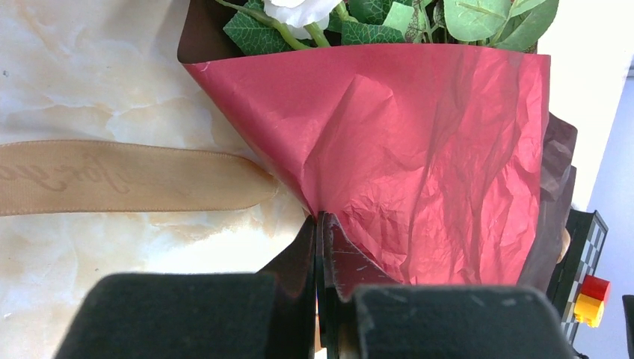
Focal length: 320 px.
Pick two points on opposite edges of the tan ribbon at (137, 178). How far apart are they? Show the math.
True size ~ 2.6 cm
Opposite edges: (137, 145), (138, 211)
Size in the image = sqrt((138 - 137)**2 + (211 - 145)**2) = 66 px
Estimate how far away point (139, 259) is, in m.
0.13
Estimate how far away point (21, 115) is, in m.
0.10
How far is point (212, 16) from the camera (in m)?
0.13
